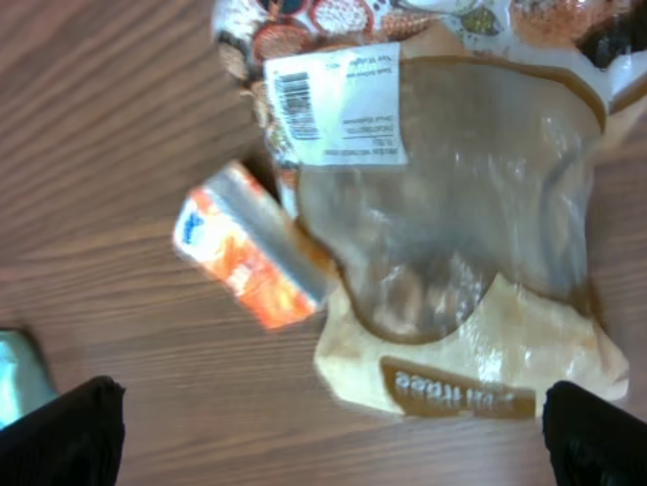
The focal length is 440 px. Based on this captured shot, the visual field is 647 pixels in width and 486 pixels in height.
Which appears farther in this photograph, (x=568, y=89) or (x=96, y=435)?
(x=568, y=89)

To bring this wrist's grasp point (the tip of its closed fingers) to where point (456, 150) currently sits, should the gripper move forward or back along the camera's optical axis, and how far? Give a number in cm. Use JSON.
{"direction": "forward", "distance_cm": 4.7}

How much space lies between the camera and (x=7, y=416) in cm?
30.8

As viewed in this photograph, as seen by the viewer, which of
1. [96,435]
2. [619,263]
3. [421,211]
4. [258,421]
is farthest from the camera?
[258,421]

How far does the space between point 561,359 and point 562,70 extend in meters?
0.111

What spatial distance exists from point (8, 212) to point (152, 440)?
189mm

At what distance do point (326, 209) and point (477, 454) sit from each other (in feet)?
0.610

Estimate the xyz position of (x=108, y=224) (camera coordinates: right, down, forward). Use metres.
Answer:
(-0.122, -0.010, 0.254)

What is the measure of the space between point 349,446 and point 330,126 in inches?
8.68

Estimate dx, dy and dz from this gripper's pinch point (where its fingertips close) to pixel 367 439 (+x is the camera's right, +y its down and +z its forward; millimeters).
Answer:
(24, 91, 183)

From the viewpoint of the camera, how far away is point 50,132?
0.237 metres

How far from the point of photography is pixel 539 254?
0.509 feet

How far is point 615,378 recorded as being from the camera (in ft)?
0.630

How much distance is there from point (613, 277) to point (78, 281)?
0.299 m

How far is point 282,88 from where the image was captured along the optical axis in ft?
0.499

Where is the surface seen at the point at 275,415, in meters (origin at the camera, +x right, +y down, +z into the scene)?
(-0.031, 0.113, 0.289)

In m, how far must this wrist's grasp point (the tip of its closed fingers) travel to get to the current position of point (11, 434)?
0.059

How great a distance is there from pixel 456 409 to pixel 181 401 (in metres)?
0.194

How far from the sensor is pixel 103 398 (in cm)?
9.0

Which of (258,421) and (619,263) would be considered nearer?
(619,263)

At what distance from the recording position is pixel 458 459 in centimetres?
26.7

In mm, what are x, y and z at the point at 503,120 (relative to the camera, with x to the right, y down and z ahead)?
(56, -38, 134)

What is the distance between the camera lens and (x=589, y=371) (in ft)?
0.566

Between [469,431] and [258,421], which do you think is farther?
[258,421]

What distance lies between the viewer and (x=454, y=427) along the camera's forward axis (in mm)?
256

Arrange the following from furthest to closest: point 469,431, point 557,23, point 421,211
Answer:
point 469,431 → point 421,211 → point 557,23

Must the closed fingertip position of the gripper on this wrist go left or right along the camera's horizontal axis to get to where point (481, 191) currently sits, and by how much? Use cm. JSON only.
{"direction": "right", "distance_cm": 5.1}
